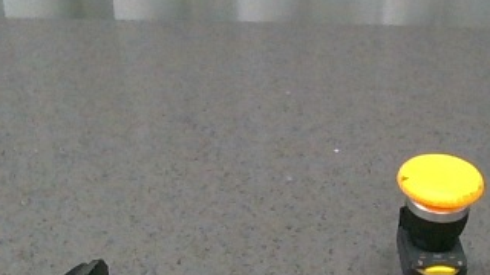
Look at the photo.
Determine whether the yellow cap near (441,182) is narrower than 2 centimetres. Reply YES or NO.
NO
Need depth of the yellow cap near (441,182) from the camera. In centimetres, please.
27.4
